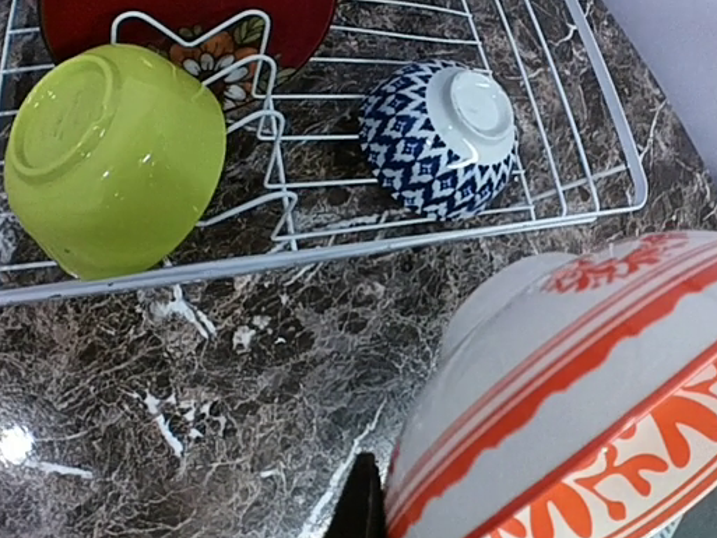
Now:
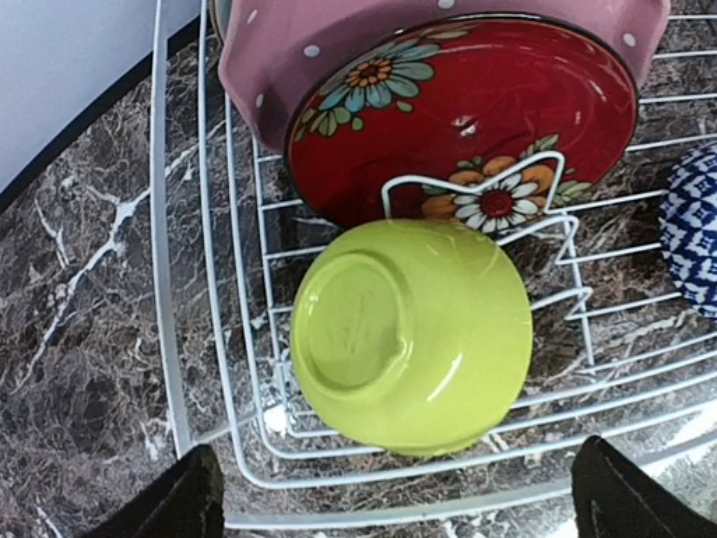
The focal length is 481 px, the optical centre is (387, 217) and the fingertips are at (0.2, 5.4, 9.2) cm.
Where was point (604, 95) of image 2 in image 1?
out of view
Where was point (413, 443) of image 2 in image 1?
[99, 247]
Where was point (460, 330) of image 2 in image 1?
[157, 134]
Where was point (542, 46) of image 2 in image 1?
out of view
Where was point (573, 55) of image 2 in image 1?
out of view
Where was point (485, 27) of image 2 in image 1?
out of view
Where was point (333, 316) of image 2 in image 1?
[49, 113]
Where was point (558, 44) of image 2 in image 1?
out of view
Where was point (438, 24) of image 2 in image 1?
out of view
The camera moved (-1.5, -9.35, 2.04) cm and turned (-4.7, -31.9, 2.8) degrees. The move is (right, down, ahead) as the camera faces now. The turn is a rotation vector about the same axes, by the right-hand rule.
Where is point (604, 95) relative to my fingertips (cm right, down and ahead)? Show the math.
In image 1: out of view, so can't triangulate
Depth ≈ 17.7 cm
Right of the camera ≈ 8.8 cm
Down from the camera ≈ -4.9 cm
Offset = (right, down, depth) − fingertips = (8.8, -4.9, 17.7) − (0.2, 5.4, 9.2) = (8.6, -10.3, 8.5) cm
Between the fingers? no
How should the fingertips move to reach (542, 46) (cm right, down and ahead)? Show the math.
In image 1: out of view, so can't triangulate
Depth ≈ 15.5 cm
Right of the camera ≈ 5.4 cm
Down from the camera ≈ -6.0 cm
Offset = (right, down, depth) − fingertips = (5.4, -6.0, 15.5) − (0.2, 5.4, 9.2) = (5.2, -11.4, 6.3) cm
Between the fingers? no
